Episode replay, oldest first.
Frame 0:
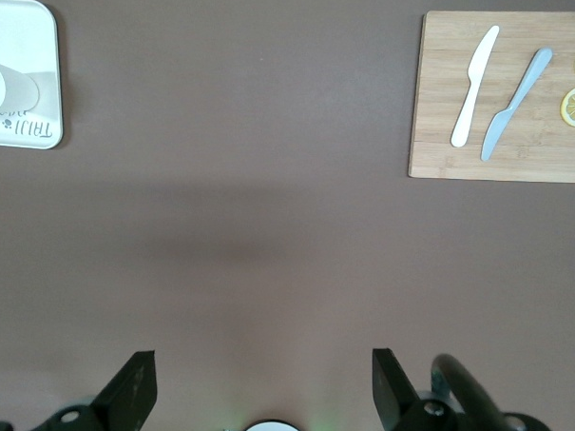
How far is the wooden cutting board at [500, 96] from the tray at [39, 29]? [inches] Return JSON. {"estimate_in": 28.0}
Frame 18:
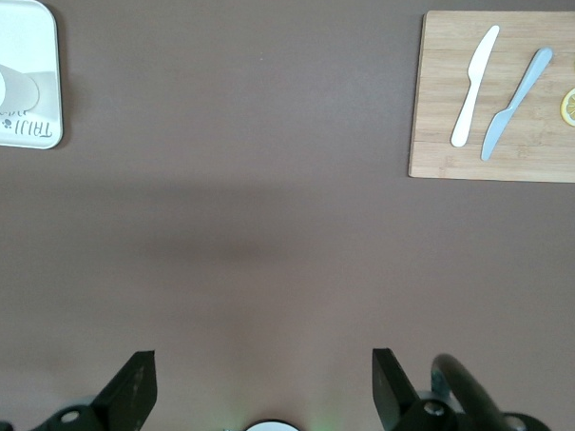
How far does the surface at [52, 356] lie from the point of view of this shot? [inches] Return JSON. {"estimate_in": 27.4}
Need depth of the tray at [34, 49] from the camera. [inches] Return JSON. {"estimate_in": 22.6}
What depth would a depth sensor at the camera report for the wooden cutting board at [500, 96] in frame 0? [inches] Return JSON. {"estimate_in": 21.6}
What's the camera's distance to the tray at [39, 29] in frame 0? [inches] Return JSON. {"estimate_in": 22.4}
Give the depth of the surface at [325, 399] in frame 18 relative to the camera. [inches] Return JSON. {"estimate_in": 27.0}
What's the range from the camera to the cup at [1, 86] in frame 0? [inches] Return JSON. {"estimate_in": 20.2}
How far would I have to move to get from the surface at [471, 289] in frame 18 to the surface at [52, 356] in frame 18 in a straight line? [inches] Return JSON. {"estimate_in": 30.9}
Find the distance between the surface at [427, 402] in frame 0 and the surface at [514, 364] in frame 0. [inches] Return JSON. {"estimate_in": 27.2}
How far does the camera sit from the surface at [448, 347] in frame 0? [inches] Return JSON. {"estimate_in": 25.6}
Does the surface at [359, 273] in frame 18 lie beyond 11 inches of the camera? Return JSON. {"estimate": true}
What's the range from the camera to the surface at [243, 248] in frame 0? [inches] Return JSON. {"estimate_in": 24.8}
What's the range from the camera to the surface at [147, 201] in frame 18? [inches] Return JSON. {"estimate_in": 24.5}
